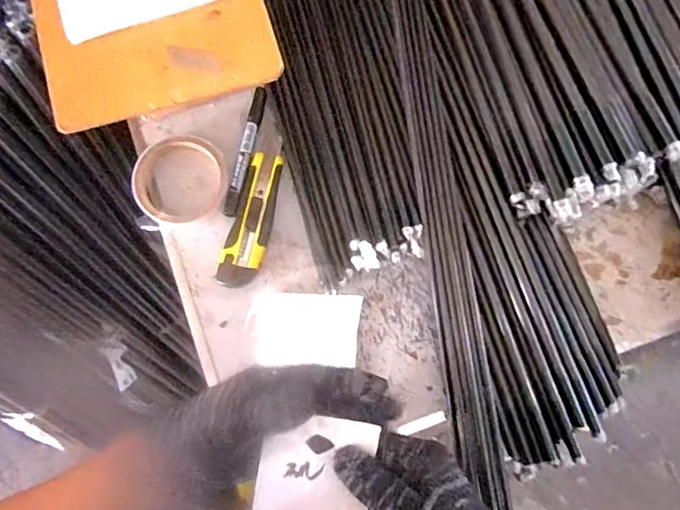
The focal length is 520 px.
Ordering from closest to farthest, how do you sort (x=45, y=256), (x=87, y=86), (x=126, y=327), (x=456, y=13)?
(x=87, y=86)
(x=456, y=13)
(x=45, y=256)
(x=126, y=327)

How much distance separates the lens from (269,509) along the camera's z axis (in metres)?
0.353

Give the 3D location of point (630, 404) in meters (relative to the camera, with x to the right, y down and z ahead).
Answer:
(0.687, 0.355, 1.279)

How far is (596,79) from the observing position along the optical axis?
515 mm

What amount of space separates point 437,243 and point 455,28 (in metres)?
0.228

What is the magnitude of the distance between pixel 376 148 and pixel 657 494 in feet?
3.959

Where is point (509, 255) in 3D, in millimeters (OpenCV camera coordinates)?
(158, 1, 499)

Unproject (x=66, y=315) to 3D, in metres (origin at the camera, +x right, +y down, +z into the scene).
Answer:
(-0.461, 0.101, 0.849)

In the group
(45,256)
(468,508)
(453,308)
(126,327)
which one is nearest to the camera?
(468,508)

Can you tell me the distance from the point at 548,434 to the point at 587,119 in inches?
11.35

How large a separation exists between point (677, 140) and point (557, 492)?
101.8cm

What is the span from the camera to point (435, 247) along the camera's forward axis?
0.495m

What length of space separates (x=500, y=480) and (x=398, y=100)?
36.1cm

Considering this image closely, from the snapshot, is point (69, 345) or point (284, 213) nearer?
point (284, 213)

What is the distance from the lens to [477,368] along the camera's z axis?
18.62 inches

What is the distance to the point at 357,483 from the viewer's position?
1.081 ft

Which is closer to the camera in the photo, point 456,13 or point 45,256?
point 456,13

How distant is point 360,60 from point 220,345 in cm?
32.2

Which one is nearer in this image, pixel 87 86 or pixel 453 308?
pixel 87 86

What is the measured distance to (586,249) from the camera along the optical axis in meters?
0.528

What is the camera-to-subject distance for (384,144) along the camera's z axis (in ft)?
1.694

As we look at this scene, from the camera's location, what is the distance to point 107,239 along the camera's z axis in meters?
0.850

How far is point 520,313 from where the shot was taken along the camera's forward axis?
49.0 cm
